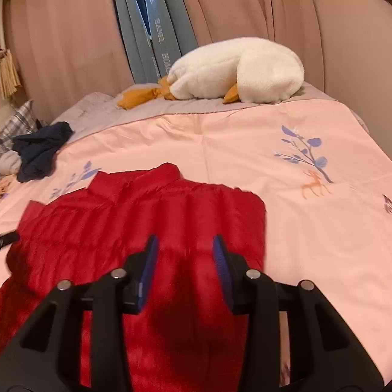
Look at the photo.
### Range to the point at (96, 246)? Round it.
21 centimetres

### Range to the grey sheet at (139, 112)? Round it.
54 centimetres

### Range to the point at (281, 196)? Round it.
27 centimetres

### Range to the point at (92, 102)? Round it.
102 centimetres

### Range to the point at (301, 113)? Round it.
42 centimetres

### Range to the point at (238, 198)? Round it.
24 centimetres

